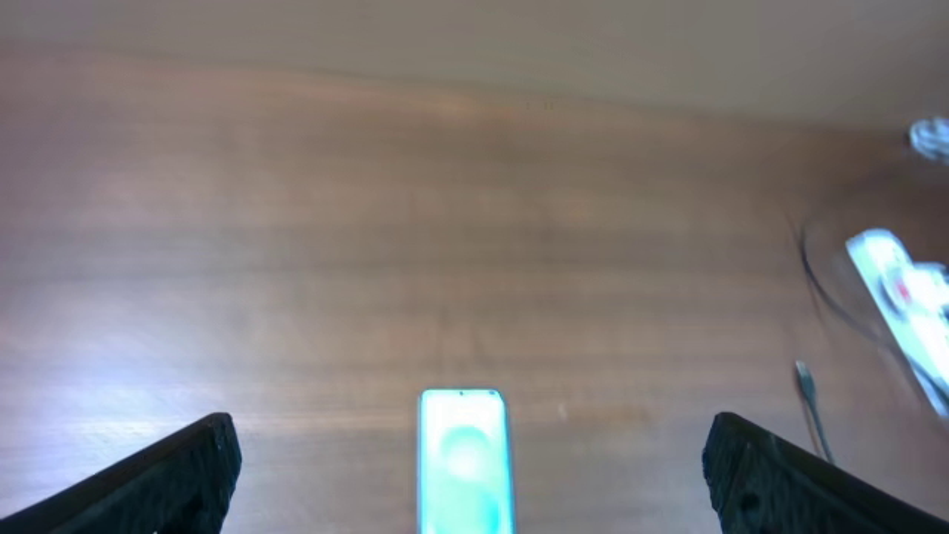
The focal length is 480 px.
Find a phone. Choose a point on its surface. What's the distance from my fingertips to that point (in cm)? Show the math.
Where the fingertips would meet: at (470, 438), depth ≈ 9.5 cm
Phone: at (466, 488), depth ≈ 36.8 cm
Ahead = object depth − fingertip depth = 36.8 − 9.5 = 27.3 cm
Right of the fingertips ≈ -0.6 cm
Down from the fingertips ≈ 13.6 cm
Total distance = √(ahead² + right² + down²) = √(27.3² + (-0.6)² + 13.6²) = 30.5 cm
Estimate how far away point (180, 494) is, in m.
0.077
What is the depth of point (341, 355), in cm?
40.1
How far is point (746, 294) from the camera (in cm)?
51.6
